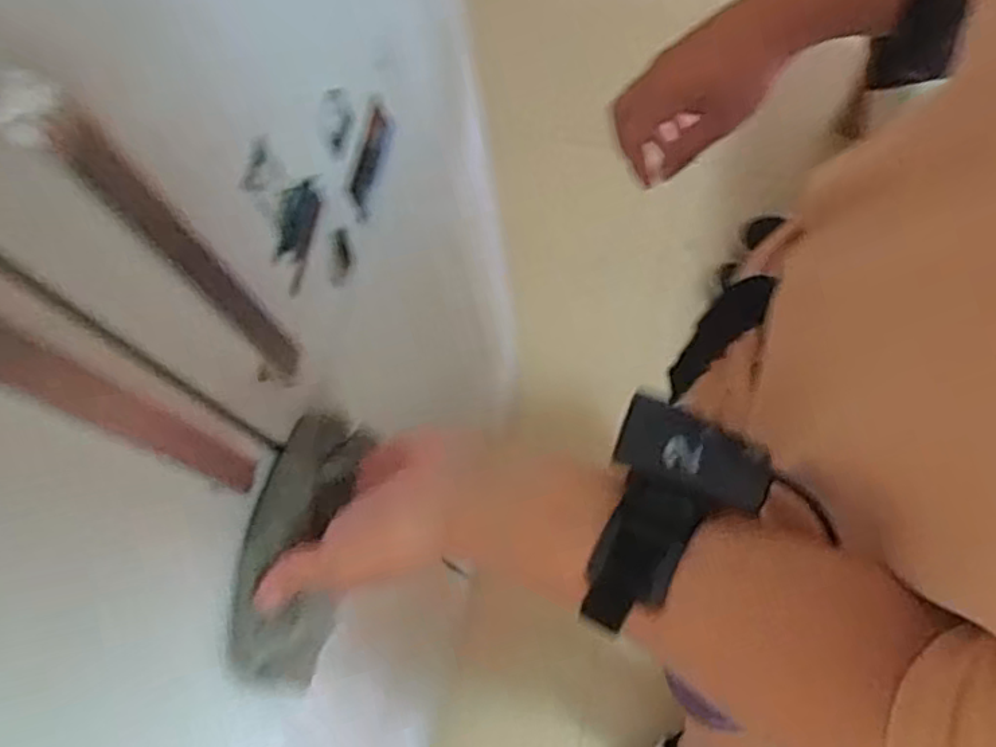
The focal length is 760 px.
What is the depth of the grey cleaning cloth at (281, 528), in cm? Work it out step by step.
Opposite edges: (326, 411), (265, 686)
Physical size: about 15.1 cm
Apparent size = sqrt((326 - 265)^2 + (686 - 411)^2) = 282 px
Distance = focal length * physical size / apparent size = 760 * 15.1 / 282 = 40.7 cm
